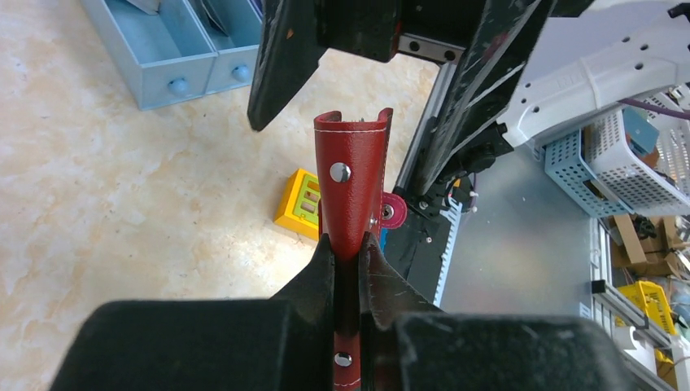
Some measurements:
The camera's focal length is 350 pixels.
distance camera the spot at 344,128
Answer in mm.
109 mm

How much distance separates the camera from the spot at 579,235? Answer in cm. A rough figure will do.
79 cm

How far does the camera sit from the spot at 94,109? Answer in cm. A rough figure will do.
35 cm

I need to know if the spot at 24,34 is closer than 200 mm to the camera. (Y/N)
N

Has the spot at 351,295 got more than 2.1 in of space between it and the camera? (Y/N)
Y

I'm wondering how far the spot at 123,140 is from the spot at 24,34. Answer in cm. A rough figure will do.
13 cm

